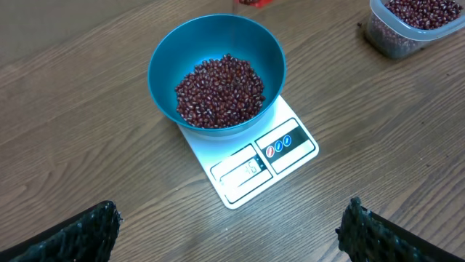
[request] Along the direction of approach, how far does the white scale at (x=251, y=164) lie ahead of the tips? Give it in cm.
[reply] About 19.9 cm.
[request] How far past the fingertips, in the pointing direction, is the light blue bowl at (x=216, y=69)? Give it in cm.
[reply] About 27.8 cm.
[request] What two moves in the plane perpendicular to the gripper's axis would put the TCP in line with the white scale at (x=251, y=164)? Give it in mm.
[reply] Right by 24 mm; down by 109 mm.
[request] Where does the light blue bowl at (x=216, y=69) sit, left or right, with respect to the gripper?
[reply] Left.
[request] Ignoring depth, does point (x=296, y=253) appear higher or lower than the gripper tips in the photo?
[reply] Lower.
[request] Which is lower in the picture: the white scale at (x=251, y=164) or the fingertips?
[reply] The fingertips.
